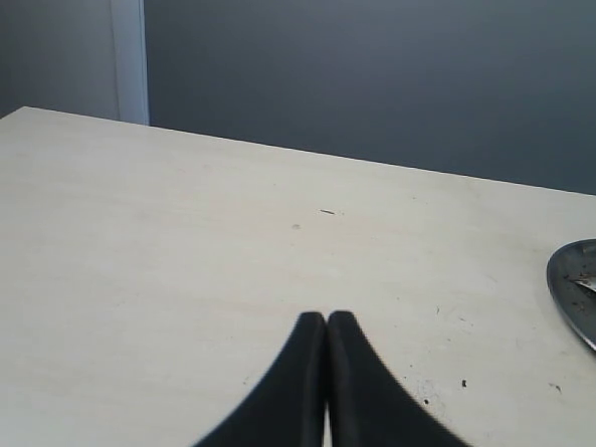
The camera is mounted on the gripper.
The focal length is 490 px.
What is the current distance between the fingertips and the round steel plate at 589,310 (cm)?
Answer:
43.5 cm
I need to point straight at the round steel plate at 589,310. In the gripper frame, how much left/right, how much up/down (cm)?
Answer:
25.2 cm to the right, then 17.5 cm down
